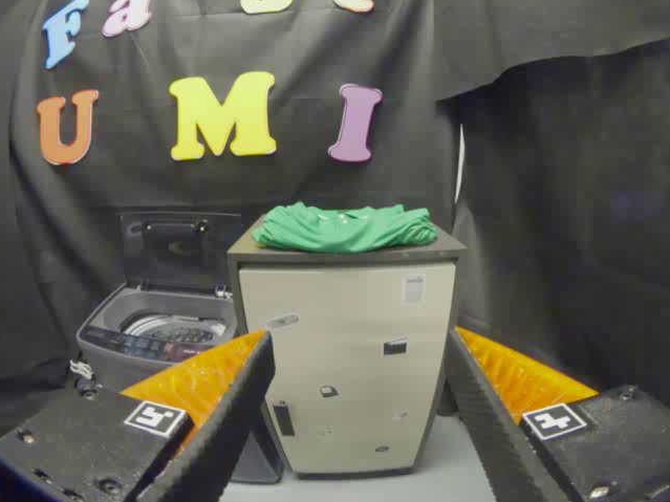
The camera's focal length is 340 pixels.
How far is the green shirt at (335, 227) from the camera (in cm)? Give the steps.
True size ≈ 29.3 cm
Edges: (258, 227), (435, 229)
Size in the image = √((435 − 258)² + (229 − 227)²) = 177 px
Depth = focal length × true size ÷ size in the image = 340 × 29.3 ÷ 177 = 56.3 cm
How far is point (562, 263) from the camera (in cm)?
67.6
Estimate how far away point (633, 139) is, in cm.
46.1
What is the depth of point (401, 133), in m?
1.088
